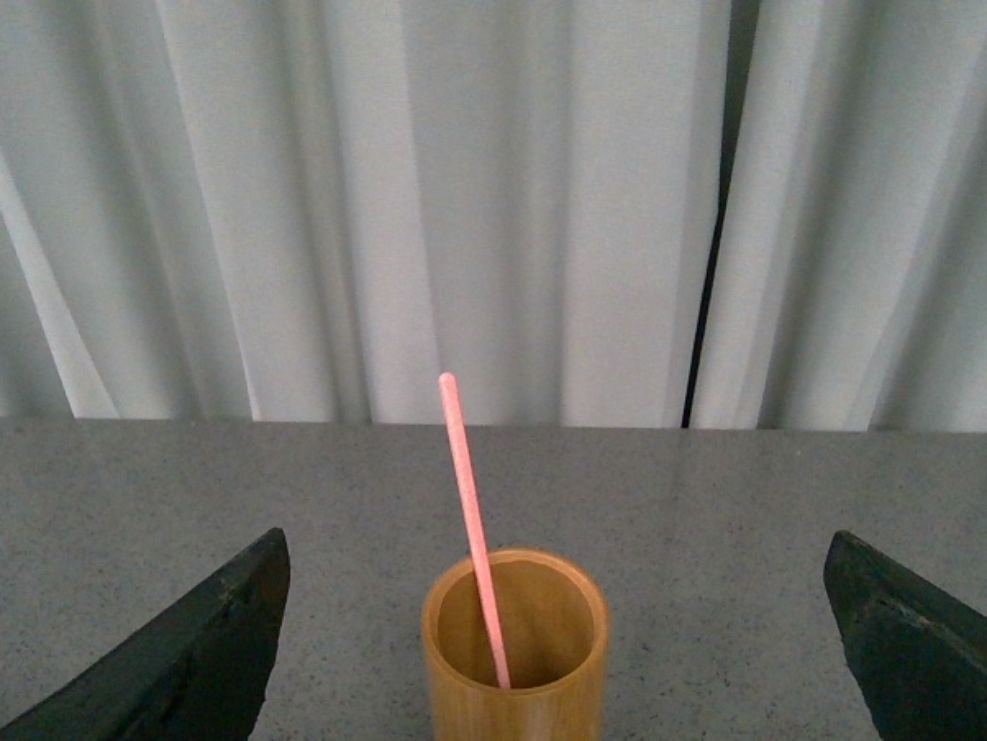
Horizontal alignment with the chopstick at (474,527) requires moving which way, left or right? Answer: For the chopstick at (474,527), it's left.
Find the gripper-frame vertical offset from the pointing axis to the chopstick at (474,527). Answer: Shift 13.4 cm down.
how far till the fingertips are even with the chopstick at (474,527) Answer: About 16.0 cm along the axis.
